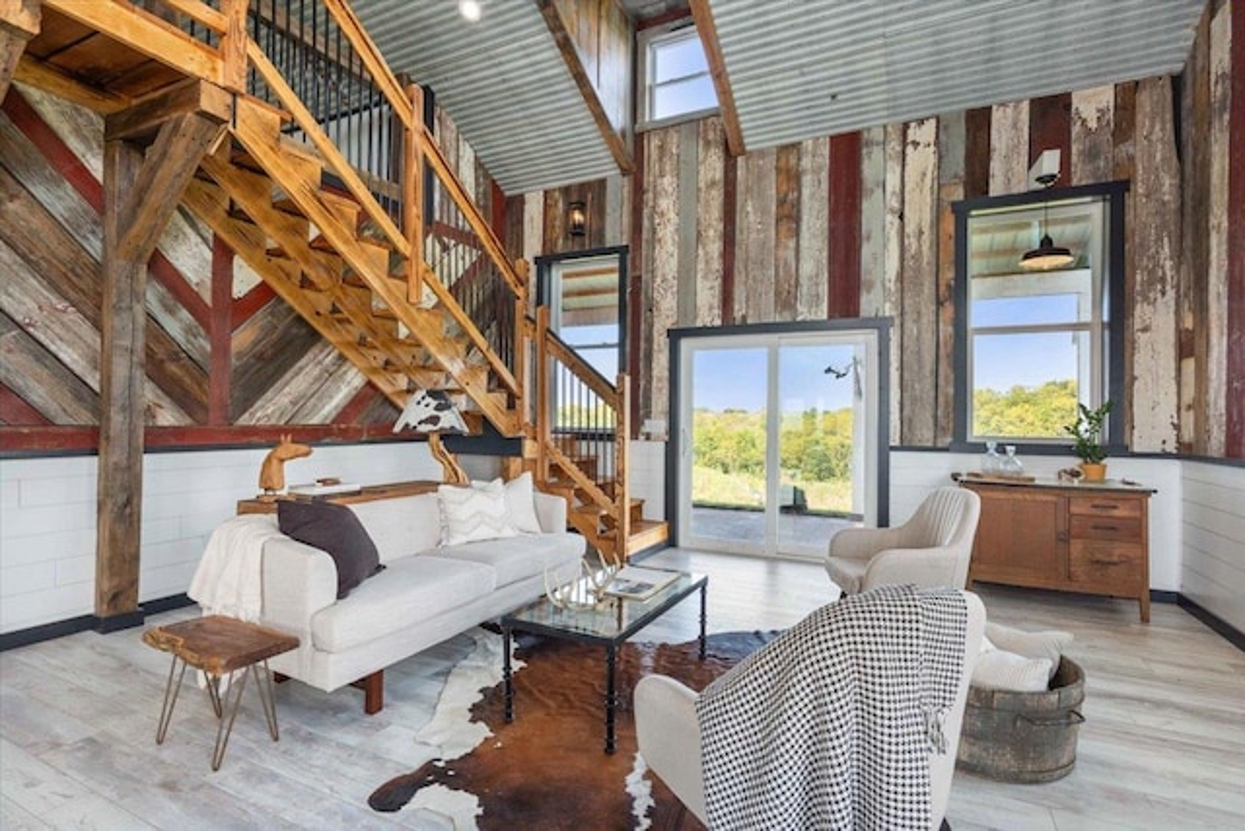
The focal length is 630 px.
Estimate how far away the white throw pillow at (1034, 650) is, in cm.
257.8
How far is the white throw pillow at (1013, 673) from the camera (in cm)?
235.9
